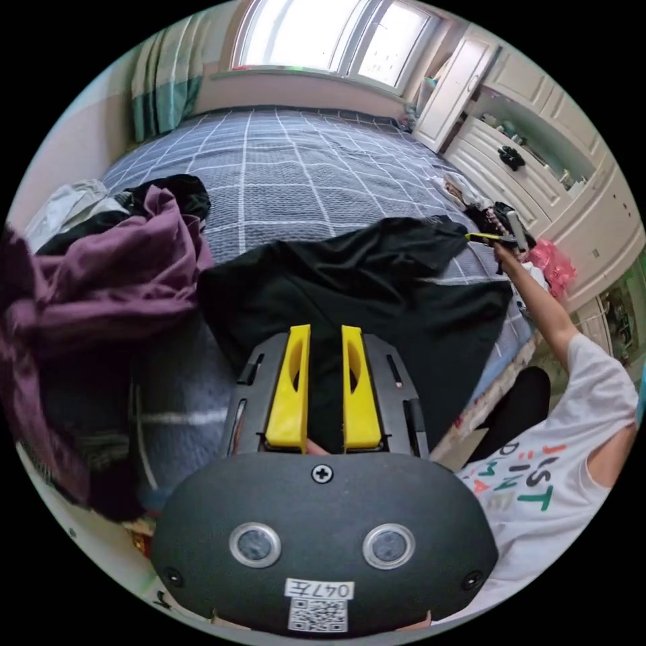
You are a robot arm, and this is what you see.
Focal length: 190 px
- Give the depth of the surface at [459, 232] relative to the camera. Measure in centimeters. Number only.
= 52.4
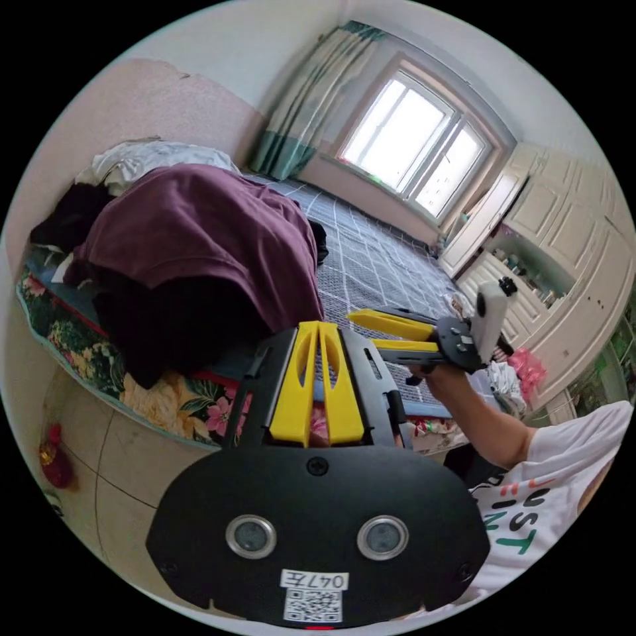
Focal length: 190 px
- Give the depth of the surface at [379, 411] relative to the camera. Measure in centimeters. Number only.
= 6.8
